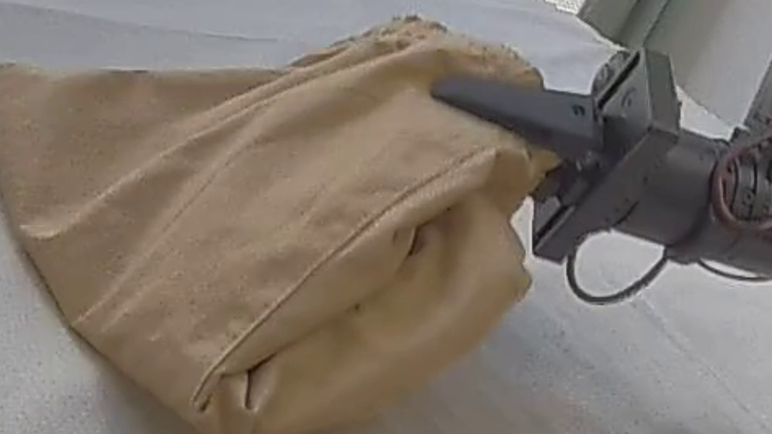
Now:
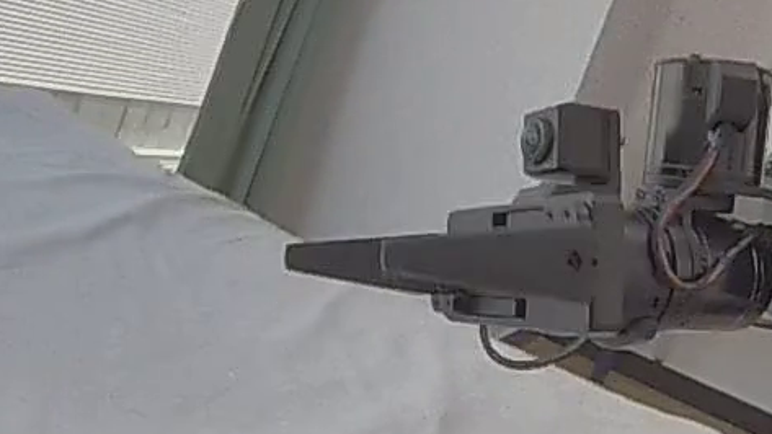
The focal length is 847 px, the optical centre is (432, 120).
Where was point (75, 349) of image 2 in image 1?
hidden
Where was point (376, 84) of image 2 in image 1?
out of view
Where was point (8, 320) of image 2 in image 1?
hidden
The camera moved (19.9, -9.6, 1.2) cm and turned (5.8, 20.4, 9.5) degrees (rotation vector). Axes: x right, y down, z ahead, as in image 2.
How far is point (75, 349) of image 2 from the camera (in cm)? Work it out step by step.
Match in image 1: hidden, so can't triangulate
Depth ≈ 72.1 cm
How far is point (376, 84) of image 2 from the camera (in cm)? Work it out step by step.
Match in image 1: out of view, so can't triangulate
Depth ≈ 220.9 cm
